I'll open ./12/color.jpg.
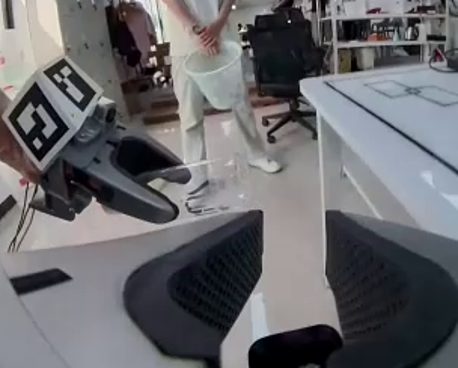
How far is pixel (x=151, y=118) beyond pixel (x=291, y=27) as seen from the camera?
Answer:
107.5 centimetres
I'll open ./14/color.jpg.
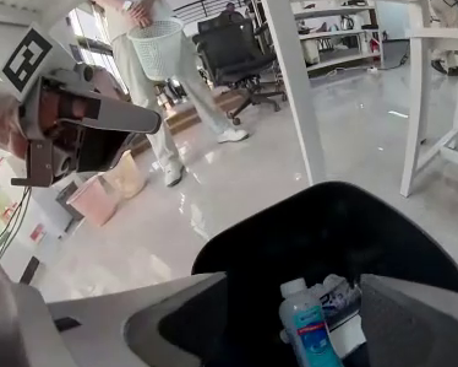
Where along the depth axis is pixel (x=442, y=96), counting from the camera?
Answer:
64.0 centimetres
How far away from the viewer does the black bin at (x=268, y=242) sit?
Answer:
24.4 centimetres
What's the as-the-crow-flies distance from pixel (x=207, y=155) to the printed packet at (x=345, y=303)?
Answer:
121.4 centimetres
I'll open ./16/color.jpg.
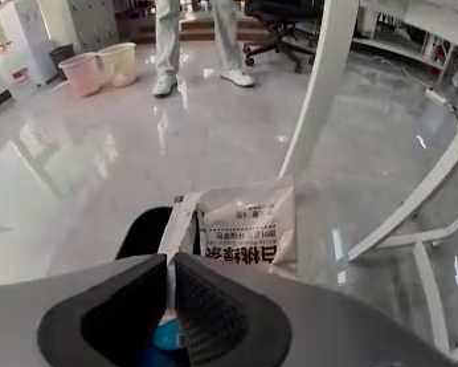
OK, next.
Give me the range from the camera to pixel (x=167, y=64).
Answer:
101.1 centimetres
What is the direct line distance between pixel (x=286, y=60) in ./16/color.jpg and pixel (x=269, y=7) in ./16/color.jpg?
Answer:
54.4 centimetres
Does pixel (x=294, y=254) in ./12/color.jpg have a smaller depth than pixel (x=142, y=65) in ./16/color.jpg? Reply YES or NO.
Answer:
YES
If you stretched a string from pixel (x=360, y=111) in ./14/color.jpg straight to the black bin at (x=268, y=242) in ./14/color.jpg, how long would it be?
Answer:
113.4 centimetres
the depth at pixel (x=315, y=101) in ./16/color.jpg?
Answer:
36.3 centimetres
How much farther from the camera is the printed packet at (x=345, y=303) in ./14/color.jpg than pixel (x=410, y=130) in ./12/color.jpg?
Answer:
3.2 centimetres
